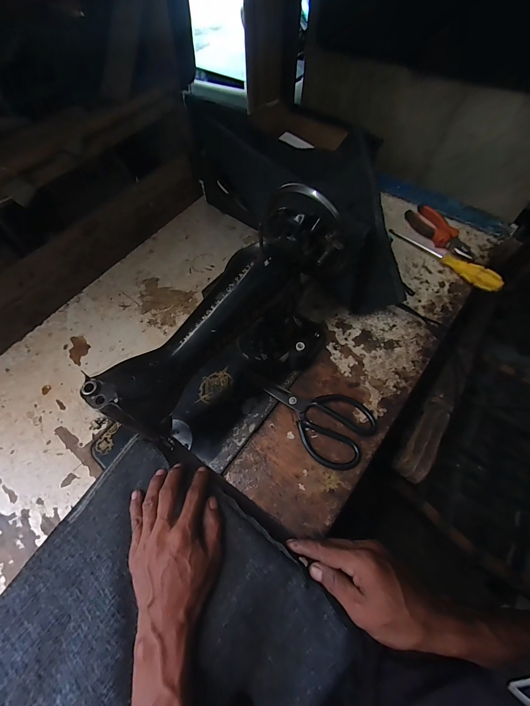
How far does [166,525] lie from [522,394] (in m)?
1.007

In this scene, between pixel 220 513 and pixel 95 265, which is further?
pixel 95 265

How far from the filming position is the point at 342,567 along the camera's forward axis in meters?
0.309

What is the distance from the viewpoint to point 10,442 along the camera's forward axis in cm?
43.2

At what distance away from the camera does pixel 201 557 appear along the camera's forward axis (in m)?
0.324

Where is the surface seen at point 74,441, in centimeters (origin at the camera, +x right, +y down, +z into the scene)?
(-28.1, 13.0, 43.1)

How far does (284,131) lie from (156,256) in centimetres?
40.7

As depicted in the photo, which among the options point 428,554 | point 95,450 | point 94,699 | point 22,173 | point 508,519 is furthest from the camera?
point 428,554

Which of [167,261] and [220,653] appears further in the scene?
[167,261]

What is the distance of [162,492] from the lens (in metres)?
0.353

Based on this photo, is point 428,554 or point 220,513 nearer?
point 220,513

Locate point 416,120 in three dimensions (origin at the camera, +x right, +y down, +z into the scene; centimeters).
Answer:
(33.5, -51.2, 64.5)

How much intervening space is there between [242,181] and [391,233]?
1.004 ft

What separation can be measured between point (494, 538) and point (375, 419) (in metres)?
0.538

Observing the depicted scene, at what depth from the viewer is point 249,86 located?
0.706 m

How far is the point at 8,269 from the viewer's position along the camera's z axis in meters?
0.565

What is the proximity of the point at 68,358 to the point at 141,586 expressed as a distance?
35.9 cm

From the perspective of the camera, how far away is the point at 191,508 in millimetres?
345

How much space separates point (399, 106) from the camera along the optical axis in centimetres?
65.5

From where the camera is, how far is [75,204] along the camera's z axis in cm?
62.8

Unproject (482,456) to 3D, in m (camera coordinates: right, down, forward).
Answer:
(0.561, 0.267, 0.755)

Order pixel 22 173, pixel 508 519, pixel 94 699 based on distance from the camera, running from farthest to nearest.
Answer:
pixel 508 519, pixel 22 173, pixel 94 699

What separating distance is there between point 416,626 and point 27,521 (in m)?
0.469
